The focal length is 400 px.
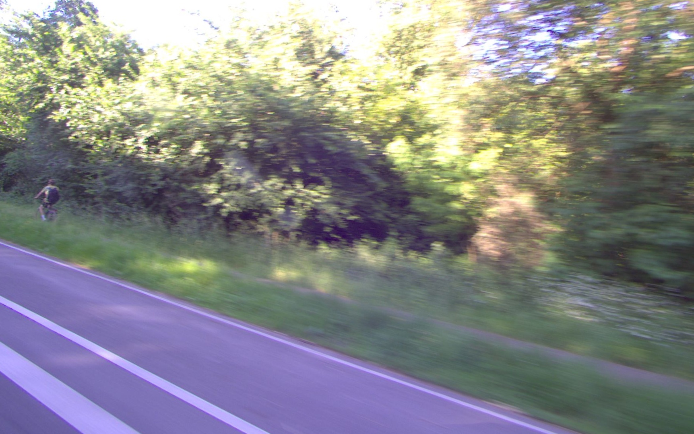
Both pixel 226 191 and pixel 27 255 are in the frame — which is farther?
pixel 226 191

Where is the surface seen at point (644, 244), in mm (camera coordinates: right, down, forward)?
(6124, 552, 8382)

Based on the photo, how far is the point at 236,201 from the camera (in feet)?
42.0

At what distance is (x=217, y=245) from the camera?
12.3m

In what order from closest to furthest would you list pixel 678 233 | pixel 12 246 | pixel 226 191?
pixel 678 233, pixel 12 246, pixel 226 191

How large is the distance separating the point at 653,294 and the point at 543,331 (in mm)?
4449

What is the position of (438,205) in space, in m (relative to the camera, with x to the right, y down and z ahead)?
(2.51, -0.31, 11.08)

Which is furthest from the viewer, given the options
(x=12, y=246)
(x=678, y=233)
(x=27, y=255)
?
(x=12, y=246)

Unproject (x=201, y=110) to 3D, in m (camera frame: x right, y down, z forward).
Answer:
(-4.09, -2.86, 11.06)

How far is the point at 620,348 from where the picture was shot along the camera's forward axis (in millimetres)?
6818

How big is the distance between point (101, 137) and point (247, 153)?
7727 millimetres

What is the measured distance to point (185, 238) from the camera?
43.2 ft

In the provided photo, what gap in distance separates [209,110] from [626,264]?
419 inches

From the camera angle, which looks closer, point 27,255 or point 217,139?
point 27,255

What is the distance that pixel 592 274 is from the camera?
8961 millimetres

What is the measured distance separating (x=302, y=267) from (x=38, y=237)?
7.07 meters

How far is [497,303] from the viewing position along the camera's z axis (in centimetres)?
837

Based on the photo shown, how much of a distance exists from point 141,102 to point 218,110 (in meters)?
6.96

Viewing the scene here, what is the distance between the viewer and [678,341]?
6964 mm

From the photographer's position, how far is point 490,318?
8.00 metres

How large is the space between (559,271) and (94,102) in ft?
55.2

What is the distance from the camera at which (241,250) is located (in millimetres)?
11752
